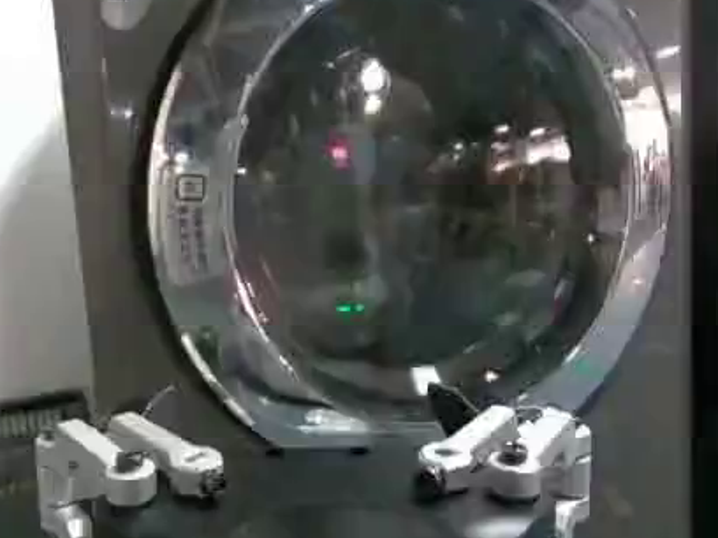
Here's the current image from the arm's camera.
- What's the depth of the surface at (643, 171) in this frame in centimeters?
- approximately 63.9 centimeters
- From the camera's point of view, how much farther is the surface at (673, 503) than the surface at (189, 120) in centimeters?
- approximately 26.2 centimeters
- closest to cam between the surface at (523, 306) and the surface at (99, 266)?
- the surface at (99, 266)
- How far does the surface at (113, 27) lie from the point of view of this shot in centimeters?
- approximately 49.7 centimeters
